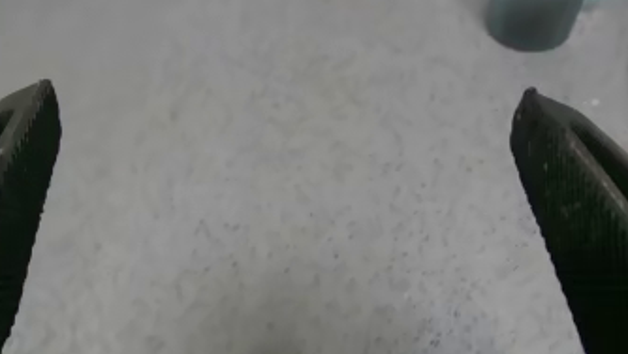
Query: If you measured straight from the surface at (57,72) to the surface at (132,196) with a ruler, what would you get in cm?
Result: 20 cm.
Query: Give the depth of the surface at (296,119) relative to the camera. I need it in cm.
Result: 54 cm.
Query: What depth does the camera see the surface at (416,294) at in cm?
Result: 44 cm.
Query: The surface at (132,196) is less than 100 cm from camera, true? True or false?
Result: True.
Query: Check the photo: how much farther is the surface at (57,72) than the surface at (574,268) in cm?
Result: 51 cm.
Query: Given 40 cm, is the surface at (600,119) nearer the camera than that? True or false?
Result: False.
